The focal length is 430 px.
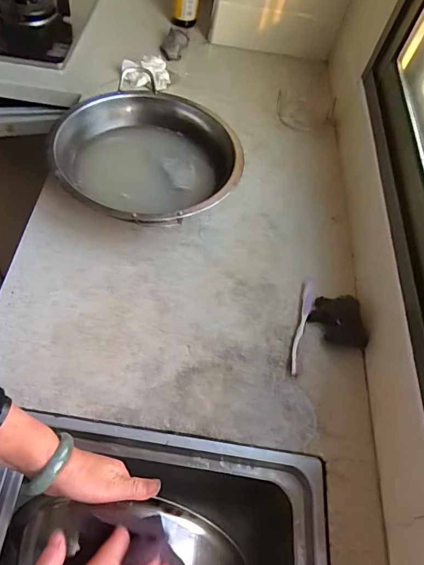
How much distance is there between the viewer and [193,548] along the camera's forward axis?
1.401 ft

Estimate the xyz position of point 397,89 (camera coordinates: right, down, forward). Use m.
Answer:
(0.323, -0.339, 0.856)

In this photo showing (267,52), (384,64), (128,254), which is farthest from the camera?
(267,52)

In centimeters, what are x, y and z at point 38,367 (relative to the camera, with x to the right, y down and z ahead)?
(-25.5, 12.5, 59.0)

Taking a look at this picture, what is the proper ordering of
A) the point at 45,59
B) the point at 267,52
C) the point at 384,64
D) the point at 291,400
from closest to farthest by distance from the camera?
the point at 291,400 → the point at 384,64 → the point at 45,59 → the point at 267,52

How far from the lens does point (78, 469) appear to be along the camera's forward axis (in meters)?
0.396

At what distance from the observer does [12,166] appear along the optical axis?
1123 mm

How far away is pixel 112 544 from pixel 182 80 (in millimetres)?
1030

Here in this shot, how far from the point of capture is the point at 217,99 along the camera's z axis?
104.5 cm

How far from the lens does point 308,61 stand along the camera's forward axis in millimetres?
1234

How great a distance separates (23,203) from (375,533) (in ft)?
3.740

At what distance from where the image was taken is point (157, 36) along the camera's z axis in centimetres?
116.6

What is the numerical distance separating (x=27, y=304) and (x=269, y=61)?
0.942m

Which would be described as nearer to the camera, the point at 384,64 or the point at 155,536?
the point at 155,536

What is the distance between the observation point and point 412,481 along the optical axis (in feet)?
1.898

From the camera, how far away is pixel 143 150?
857 millimetres

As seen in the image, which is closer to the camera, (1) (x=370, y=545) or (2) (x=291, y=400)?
(1) (x=370, y=545)

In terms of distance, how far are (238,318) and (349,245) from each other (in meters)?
0.271

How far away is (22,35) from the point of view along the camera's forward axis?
3.696 feet

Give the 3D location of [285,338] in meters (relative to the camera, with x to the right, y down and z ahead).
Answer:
(0.111, 0.093, 0.701)

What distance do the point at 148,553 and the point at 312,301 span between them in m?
0.491

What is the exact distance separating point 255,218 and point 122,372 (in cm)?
41.3

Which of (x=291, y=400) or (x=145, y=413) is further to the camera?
(x=291, y=400)
